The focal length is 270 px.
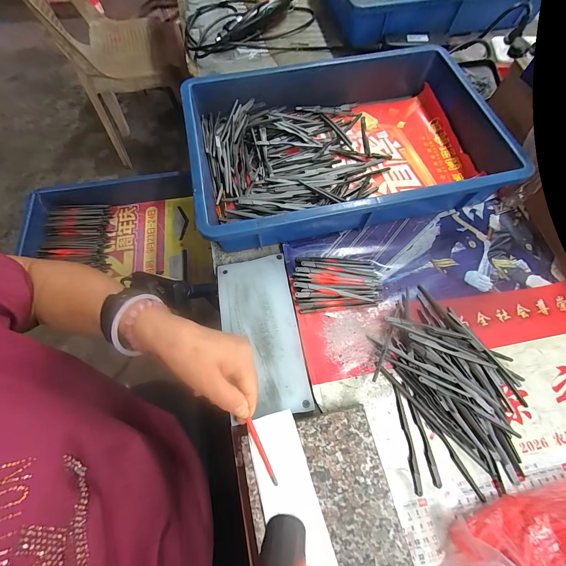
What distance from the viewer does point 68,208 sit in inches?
23.34

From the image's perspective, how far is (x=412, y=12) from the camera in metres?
0.503

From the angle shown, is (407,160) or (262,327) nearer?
(262,327)

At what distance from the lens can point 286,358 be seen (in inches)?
12.68

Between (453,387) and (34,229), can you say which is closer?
(453,387)

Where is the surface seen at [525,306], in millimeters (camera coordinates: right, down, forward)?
(318, 31, 351)

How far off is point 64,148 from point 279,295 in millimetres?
1702

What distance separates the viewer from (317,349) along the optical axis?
0.331 m

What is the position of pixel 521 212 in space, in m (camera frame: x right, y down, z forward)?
(0.362, -0.107, 0.407)

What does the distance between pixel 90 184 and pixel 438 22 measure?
0.783 m

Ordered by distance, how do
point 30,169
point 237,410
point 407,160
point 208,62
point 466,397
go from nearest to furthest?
point 237,410, point 466,397, point 407,160, point 208,62, point 30,169

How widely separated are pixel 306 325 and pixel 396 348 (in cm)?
11.1

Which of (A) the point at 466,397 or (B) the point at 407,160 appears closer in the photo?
(A) the point at 466,397

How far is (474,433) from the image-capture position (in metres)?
0.283

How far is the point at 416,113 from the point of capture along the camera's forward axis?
48.3 centimetres

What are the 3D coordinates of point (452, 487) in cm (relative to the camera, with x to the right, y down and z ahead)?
(17.6, 21.2, 27.9)

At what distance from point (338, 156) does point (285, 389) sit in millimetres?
362

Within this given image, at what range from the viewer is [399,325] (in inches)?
12.79

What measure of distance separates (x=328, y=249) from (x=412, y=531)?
1.053 feet

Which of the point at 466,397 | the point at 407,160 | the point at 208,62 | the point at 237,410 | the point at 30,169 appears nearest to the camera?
the point at 237,410

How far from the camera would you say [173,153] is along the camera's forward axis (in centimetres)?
136.6

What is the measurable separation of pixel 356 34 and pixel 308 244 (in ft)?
1.542

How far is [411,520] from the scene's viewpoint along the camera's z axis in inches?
10.55
